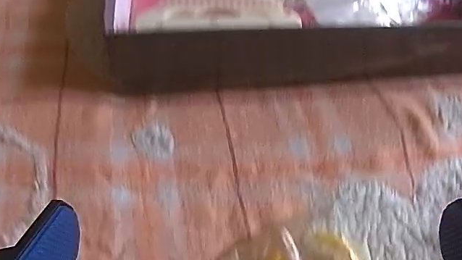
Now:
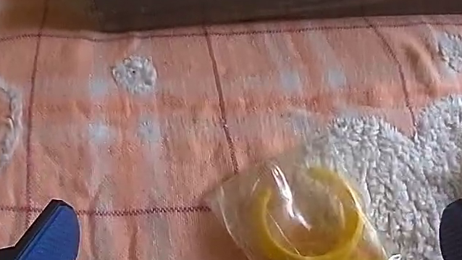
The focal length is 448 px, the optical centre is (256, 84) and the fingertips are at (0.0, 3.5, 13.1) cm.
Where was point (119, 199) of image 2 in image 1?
out of view
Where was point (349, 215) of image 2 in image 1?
out of view
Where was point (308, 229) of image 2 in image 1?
out of view
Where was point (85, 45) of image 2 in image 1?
[104, 108]
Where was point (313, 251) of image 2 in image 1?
out of view
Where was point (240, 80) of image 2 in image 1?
[252, 146]
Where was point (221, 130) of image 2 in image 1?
[234, 195]
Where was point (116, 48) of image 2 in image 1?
[134, 112]
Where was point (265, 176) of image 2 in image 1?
[275, 240]
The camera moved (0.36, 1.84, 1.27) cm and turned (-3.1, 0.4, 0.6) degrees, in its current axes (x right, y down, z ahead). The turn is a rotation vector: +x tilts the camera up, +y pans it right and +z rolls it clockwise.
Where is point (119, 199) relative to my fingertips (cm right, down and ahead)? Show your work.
In image 1: out of view, so can't triangulate
Depth: about 14.7 cm
Right of the camera: about -4.7 cm
Down from the camera: about 4.0 cm
Offset = (right, down, depth) - fingertips = (-4.7, 4.0, 14.7) - (0.0, 3.5, 13.1) = (-4.7, 0.5, 1.6) cm
Between the fingers? no
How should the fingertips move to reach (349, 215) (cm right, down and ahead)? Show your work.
In image 1: out of view, so can't triangulate
Depth: about 14.3 cm
Right of the camera: about 3.1 cm
Down from the camera: about 4.4 cm
Offset = (right, down, depth) - fingertips = (3.1, 4.4, 14.3) - (0.0, 3.5, 13.1) = (3.1, 0.9, 1.2) cm
Between the fingers? maybe
